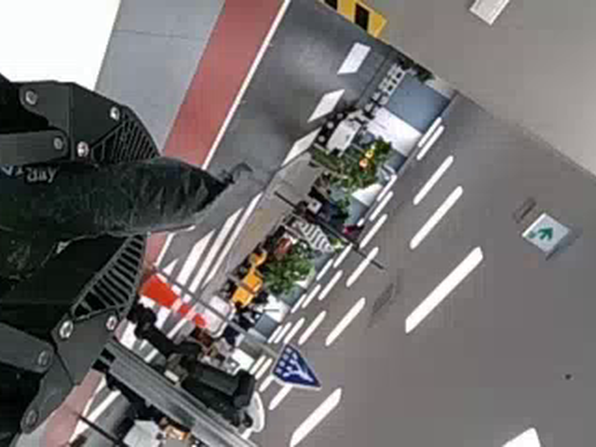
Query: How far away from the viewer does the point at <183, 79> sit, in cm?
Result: 227.3
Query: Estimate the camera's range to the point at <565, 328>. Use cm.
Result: 244.5
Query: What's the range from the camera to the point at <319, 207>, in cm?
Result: 1257.0
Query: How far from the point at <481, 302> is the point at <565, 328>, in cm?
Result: 113.5
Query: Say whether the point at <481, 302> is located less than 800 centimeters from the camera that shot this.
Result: Yes.
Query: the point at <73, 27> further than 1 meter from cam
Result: No.
